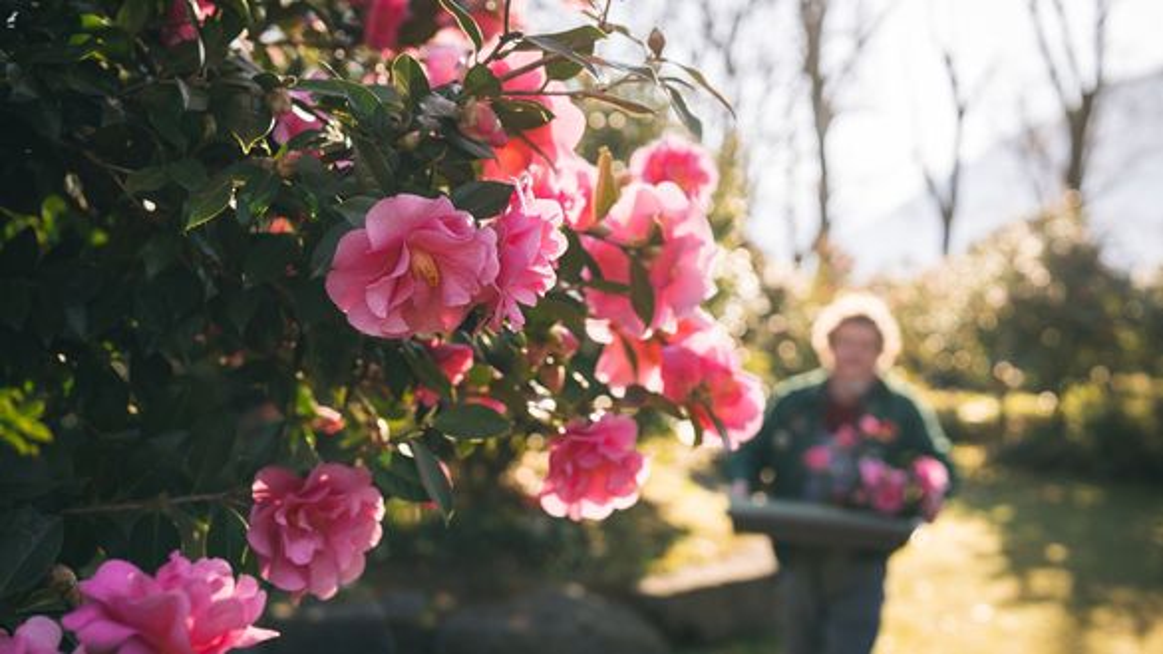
Please tell me the depth of the green jacket as seen from the camera. Reply in plain English. Answer: In camera coordinates, the green jacket has a depth of 4.03 m.
